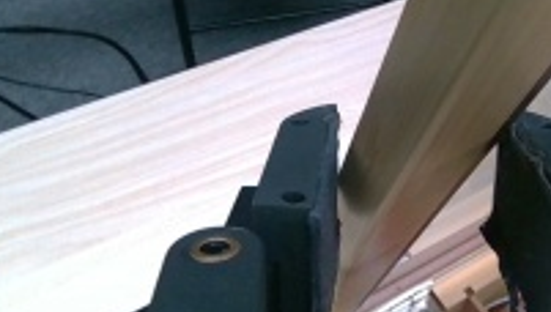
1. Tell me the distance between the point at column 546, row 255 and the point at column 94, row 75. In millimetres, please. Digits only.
1419
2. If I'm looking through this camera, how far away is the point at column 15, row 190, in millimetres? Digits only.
393
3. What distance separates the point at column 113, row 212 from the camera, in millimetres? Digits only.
377
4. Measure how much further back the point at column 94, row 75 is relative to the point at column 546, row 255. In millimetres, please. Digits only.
1336
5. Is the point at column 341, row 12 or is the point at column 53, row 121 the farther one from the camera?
point at column 341, row 12
